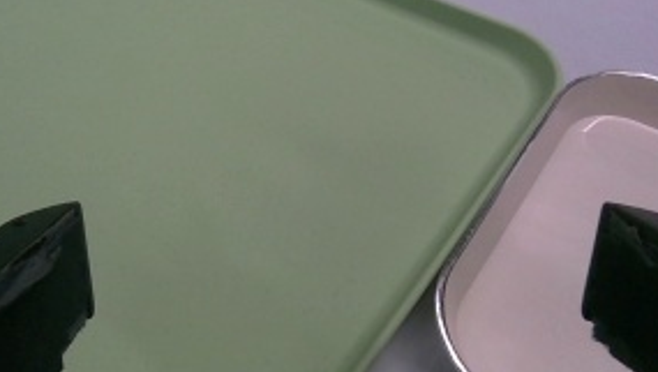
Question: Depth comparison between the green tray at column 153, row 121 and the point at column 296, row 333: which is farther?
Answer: green tray at column 153, row 121

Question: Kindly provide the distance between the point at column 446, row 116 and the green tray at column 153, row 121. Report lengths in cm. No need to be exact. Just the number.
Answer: 13

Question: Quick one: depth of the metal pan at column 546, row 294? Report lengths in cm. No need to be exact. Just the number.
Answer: 17

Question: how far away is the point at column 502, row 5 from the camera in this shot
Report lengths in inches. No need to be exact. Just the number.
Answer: 10

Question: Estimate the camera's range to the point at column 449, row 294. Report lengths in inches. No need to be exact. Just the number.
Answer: 6

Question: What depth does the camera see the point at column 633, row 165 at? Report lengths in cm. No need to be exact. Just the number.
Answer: 20

